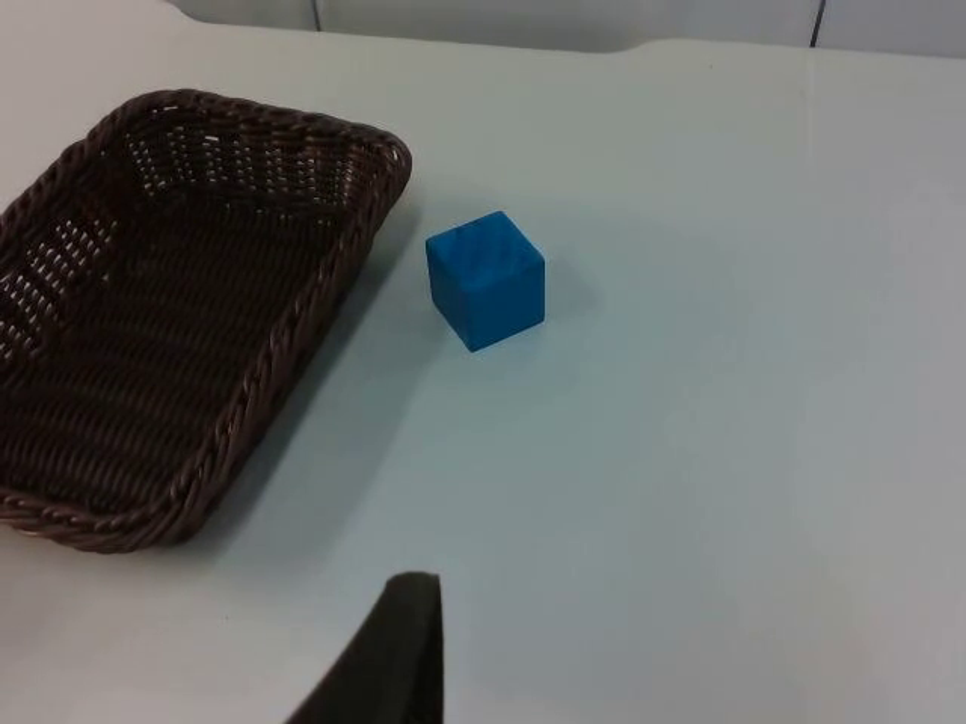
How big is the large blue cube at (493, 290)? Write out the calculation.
Real span ≈ 6.6 cm
Opposite edges: (465, 224), (512, 334)
Span in the image = √((512 − 465)² + (334 − 224)²) = 120 px
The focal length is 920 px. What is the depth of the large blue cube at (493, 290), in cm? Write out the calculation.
Distance = focal length × real span / span in the image = 920 × 6.6 / 120 = 50.6 cm
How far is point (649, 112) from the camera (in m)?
0.653
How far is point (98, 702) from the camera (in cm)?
39.0
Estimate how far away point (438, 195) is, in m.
0.601
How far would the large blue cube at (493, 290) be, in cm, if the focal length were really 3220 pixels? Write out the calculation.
Distance = focal length × real span / span in the image = 3220 × 6.6 / 120 = 177.1 cm
